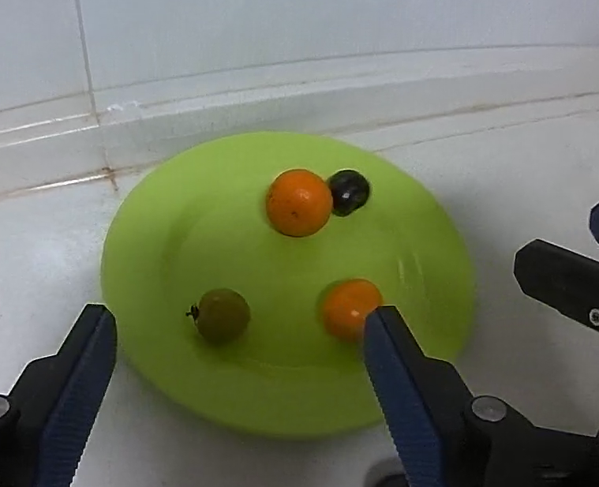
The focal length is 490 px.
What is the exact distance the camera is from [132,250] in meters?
0.266

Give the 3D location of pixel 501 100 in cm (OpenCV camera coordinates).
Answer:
(20.8, -13.8, 44.6)

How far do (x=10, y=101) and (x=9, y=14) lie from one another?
63 millimetres

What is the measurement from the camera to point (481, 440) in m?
0.075

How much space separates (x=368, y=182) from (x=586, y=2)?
1.155ft

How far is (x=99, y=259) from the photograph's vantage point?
0.281m

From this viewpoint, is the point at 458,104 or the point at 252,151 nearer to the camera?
the point at 252,151

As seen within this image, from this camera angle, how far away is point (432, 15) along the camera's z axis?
354 mm

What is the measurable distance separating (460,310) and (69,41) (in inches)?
11.20

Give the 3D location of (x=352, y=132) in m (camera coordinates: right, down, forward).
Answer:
(0.044, -0.089, 0.388)

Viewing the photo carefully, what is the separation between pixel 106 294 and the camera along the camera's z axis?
0.793 feet

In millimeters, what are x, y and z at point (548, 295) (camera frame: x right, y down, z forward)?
(79, 18, 138)

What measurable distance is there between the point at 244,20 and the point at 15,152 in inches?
7.09

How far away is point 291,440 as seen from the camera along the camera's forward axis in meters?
0.227

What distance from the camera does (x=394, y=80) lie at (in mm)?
374

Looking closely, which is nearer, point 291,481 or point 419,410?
point 419,410

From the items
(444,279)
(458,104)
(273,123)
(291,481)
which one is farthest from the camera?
(458,104)

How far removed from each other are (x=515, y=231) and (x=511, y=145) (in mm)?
112

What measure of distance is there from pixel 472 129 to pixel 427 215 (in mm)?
154

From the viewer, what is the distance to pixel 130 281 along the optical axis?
254 millimetres

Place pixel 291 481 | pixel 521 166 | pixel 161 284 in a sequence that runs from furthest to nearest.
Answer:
pixel 521 166, pixel 161 284, pixel 291 481

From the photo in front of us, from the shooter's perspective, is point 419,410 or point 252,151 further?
point 252,151

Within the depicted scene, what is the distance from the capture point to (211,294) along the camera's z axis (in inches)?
9.60
